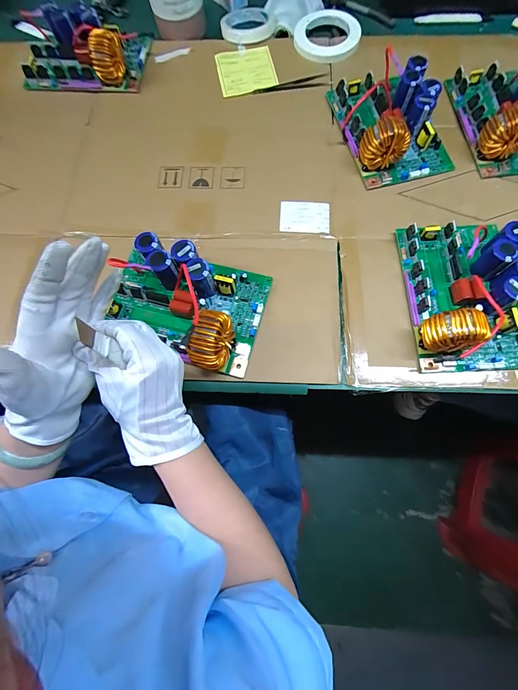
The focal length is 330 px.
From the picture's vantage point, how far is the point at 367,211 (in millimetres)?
457

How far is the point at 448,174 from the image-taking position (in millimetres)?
466

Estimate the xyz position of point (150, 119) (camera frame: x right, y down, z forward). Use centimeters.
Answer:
(-17.0, -35.7, 50.9)

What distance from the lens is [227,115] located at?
52.4 cm

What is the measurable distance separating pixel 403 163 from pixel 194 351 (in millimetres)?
414

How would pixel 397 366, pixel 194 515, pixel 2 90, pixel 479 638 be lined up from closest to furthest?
pixel 194 515 → pixel 397 366 → pixel 2 90 → pixel 479 638

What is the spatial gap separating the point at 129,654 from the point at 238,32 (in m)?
0.770

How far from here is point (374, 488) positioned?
39.59 inches

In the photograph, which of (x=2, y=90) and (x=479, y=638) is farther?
(x=479, y=638)

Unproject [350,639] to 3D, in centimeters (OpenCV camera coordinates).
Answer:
(25.0, 79.0, 90.5)

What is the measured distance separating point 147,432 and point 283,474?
24.6cm

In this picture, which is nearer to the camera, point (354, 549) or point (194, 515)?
point (194, 515)

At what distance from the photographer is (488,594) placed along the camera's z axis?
2.963 ft

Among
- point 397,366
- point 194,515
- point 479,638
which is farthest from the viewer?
point 479,638

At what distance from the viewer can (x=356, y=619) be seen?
3.026 ft

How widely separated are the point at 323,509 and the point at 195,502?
0.824 m

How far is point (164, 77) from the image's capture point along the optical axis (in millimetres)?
518

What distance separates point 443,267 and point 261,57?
1.473 feet

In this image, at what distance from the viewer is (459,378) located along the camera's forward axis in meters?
0.385

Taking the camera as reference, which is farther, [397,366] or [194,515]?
[397,366]

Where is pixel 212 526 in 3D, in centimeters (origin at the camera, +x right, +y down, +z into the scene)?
(-4.2, 16.6, 30.8)

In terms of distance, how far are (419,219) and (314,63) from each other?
1.064 ft

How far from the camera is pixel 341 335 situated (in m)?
0.408
